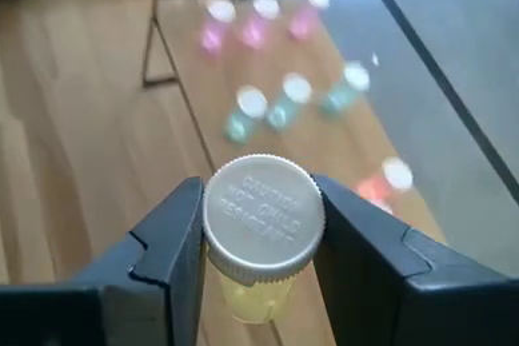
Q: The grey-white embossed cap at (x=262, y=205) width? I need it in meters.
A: About 0.025 m, judging by the image.
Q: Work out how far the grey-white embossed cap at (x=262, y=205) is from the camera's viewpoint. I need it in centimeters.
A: Somewhere near 9.0 cm.
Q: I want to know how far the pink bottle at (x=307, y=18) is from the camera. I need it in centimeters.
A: Estimated at 47.0 cm.
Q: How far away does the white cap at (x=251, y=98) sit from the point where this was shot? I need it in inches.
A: Around 14.7 in.
